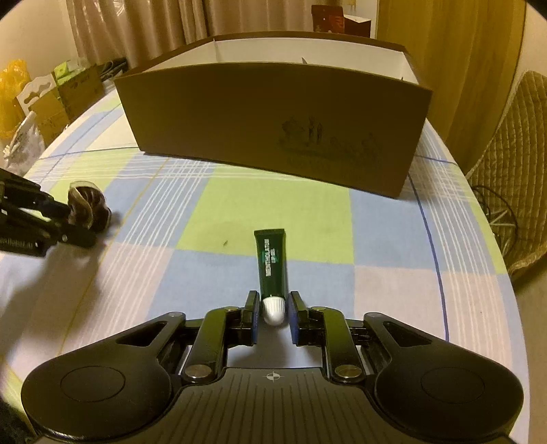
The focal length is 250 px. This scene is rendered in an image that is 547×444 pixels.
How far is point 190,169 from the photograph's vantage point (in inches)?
10.88

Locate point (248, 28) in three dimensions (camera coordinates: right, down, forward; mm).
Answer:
(-138, -1181, 1094)

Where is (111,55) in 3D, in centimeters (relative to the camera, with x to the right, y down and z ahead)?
(-112.6, -126.9, 117.8)

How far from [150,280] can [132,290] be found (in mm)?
18

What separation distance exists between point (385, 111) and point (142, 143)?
294 mm

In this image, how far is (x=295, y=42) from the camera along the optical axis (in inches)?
12.86

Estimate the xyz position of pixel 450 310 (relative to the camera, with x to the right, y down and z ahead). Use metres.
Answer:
(0.135, 0.056, 0.155)

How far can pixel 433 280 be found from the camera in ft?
0.56

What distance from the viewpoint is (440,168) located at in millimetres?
262

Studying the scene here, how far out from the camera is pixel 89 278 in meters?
0.19

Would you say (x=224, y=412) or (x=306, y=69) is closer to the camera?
(x=224, y=412)

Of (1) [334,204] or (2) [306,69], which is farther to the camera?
(1) [334,204]

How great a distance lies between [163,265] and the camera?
195 mm

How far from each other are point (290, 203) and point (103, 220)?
0.613ft

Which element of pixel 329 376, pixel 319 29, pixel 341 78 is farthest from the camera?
pixel 319 29

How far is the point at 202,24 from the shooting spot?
101.0 cm

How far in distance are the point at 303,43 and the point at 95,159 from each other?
0.38 m

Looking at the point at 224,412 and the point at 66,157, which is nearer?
the point at 224,412

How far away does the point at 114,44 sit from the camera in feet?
3.64

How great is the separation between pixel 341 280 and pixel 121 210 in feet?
0.75

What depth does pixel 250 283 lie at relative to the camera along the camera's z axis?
18.2 centimetres

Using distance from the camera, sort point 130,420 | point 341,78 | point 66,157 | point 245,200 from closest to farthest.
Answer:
point 130,420 → point 341,78 → point 245,200 → point 66,157

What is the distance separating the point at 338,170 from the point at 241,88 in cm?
11.6
